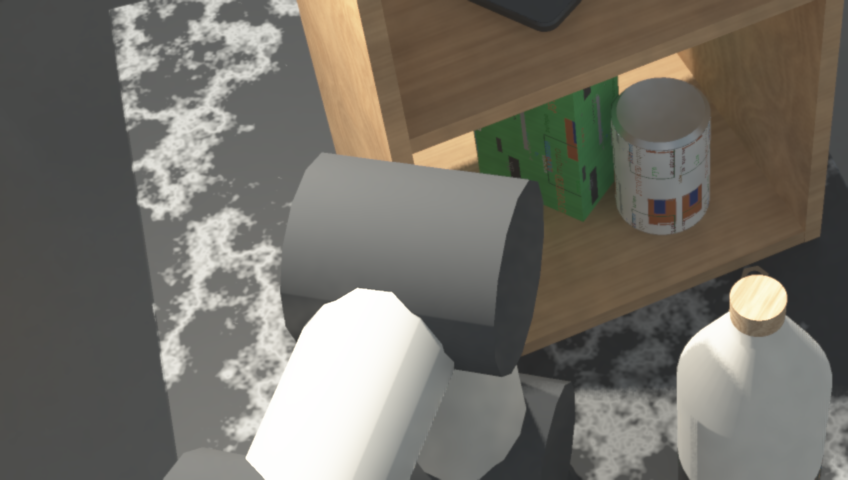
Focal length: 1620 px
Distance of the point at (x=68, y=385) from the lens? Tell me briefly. Looks like 2.39 metres.
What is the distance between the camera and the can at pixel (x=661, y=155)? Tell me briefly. Approximately 1.20 metres.
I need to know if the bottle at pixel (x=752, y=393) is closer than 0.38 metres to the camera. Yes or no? no
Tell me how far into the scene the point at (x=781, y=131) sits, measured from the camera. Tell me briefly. Estimated at 1.23 metres.
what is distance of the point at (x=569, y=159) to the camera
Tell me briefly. 1.24 metres or so.
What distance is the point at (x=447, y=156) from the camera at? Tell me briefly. 1.36 metres.
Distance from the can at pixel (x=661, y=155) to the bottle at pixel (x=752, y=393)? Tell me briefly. approx 0.34 metres
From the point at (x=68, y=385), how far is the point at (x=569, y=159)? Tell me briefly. Around 1.34 metres.
